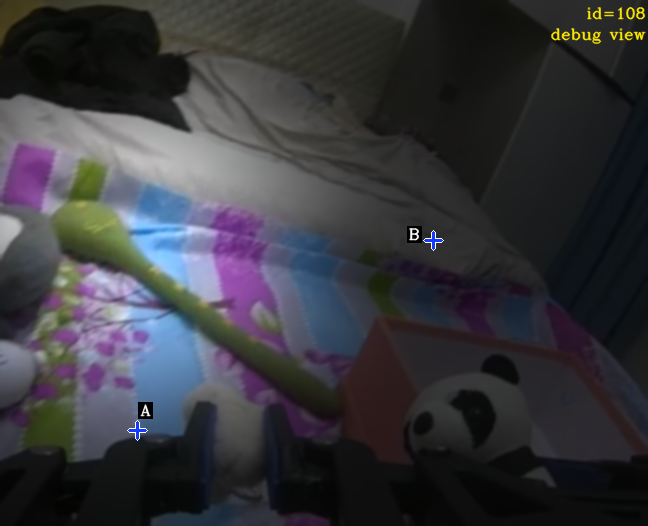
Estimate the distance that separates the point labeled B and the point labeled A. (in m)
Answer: around 0.76 m
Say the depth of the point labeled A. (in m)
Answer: around 0.41 m
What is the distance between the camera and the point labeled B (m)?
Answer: around 1.03 m
